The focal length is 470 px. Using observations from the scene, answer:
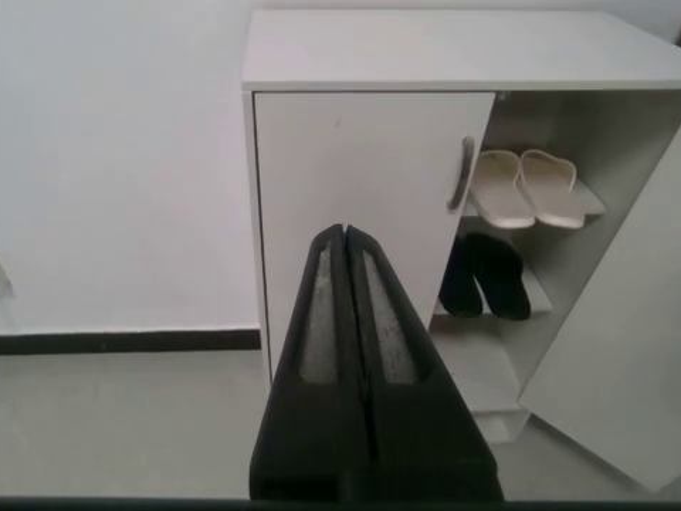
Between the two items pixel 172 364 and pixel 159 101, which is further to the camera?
pixel 172 364

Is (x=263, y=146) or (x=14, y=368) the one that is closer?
(x=263, y=146)

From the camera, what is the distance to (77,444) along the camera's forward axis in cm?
100.6

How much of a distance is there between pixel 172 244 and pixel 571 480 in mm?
1021

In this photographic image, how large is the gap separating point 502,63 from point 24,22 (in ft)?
2.26

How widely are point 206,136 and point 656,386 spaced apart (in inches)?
34.20

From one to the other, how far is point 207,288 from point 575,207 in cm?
76.0

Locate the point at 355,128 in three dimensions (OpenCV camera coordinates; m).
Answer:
(0.016, -0.140, 0.520)

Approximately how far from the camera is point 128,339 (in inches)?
44.89

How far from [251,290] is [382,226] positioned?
55.1 centimetres

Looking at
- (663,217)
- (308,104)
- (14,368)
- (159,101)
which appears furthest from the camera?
(14,368)

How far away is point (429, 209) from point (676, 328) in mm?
434

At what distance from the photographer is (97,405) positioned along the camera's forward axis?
1072 mm

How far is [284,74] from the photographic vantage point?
47.8 cm

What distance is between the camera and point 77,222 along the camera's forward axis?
0.91 m

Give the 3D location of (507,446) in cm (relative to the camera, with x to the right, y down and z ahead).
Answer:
(38.4, 44.3, 110.3)

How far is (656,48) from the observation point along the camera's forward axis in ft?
1.99

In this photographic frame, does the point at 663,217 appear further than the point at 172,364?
No

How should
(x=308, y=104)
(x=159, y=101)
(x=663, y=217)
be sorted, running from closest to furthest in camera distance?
(x=308, y=104), (x=663, y=217), (x=159, y=101)

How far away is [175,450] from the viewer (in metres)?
1.02

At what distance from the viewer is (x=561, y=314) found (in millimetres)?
865

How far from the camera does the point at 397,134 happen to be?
1.746 ft

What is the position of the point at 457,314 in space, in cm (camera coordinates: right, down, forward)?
(20.7, 10.5, 84.9)
